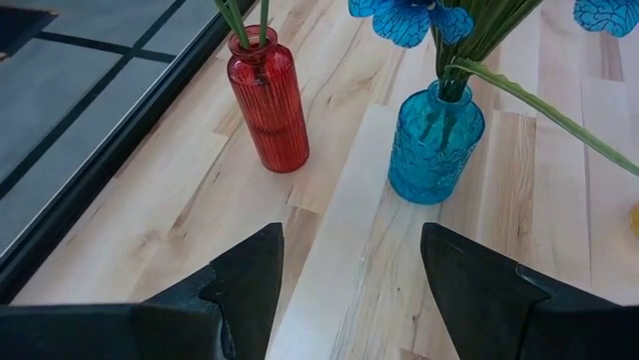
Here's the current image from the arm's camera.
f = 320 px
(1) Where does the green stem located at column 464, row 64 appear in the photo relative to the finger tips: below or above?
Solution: Above
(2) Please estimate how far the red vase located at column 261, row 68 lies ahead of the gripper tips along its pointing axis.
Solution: About 15.6cm
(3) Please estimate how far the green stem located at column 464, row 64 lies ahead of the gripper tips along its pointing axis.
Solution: About 8.7cm
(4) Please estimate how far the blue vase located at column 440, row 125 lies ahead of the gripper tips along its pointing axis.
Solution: About 13.1cm
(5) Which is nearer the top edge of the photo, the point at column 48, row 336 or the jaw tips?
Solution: The jaw tips
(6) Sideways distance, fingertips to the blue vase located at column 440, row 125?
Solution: 7.2cm to the right
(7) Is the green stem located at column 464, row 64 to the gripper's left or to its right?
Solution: Right
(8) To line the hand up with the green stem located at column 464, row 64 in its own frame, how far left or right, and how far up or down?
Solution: 6.6cm to the right, then 5.6cm up
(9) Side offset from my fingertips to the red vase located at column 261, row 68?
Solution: 5.6cm to the left
